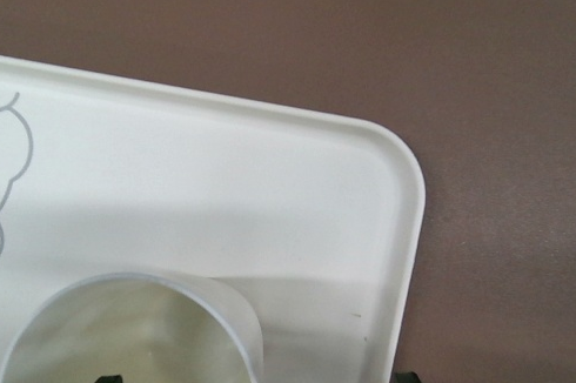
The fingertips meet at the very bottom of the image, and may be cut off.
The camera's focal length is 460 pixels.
jaw tip to the tray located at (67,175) distance (centimetres)	13.5
